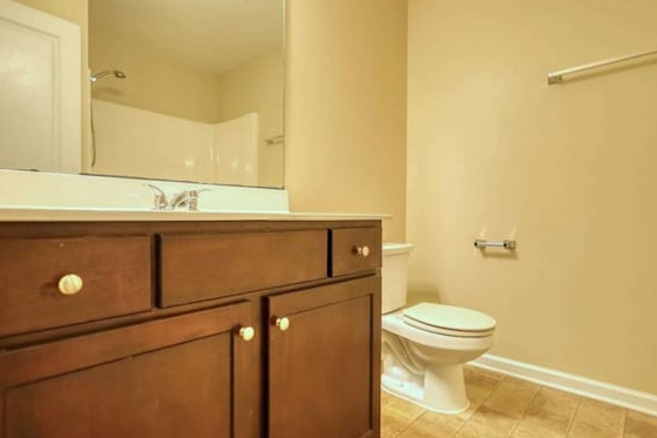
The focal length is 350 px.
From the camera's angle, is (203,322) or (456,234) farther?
(456,234)

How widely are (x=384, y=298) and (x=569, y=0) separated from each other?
1.72m

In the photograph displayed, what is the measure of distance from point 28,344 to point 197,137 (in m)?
0.93

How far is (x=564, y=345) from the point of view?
178 cm

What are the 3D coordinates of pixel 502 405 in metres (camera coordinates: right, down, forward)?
(0.80, 0.86, 1.62)

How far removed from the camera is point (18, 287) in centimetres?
52

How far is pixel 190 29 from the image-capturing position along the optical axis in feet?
4.31

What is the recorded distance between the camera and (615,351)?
5.43ft

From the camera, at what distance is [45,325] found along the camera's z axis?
0.54 m

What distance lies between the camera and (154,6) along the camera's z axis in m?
1.22

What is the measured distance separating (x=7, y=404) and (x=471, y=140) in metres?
2.15

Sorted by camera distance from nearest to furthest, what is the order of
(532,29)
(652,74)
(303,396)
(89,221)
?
(89,221) → (303,396) → (652,74) → (532,29)

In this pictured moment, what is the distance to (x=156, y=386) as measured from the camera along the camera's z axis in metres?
0.66

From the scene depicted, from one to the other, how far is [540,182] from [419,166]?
0.69m

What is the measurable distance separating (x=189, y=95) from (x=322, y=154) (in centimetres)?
67

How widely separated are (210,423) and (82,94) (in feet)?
3.29

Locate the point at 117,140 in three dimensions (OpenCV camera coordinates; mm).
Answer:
(-683, -254, 1124)

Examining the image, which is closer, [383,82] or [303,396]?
[303,396]

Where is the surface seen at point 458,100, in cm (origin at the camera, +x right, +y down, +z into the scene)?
(78, -71, 211)

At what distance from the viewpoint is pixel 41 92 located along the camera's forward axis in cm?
97

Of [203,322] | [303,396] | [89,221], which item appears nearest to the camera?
[89,221]

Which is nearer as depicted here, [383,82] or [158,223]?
[158,223]

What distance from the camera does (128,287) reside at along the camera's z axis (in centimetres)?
63
